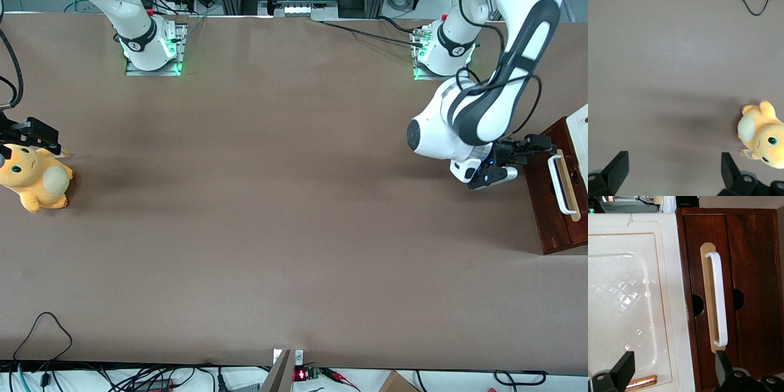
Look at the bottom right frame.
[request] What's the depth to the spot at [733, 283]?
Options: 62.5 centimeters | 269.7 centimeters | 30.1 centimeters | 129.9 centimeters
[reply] 30.1 centimeters
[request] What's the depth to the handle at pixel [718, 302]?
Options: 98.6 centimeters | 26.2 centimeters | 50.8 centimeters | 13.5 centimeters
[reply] 26.2 centimeters
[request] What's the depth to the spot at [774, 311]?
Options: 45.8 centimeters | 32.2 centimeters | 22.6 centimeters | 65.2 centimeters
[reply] 32.2 centimeters
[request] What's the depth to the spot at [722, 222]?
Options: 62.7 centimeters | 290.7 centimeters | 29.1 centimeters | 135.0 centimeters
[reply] 29.1 centimeters
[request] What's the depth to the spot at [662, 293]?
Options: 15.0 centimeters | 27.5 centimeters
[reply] 27.5 centimeters
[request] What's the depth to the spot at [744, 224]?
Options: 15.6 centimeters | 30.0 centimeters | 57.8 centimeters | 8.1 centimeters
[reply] 30.0 centimeters
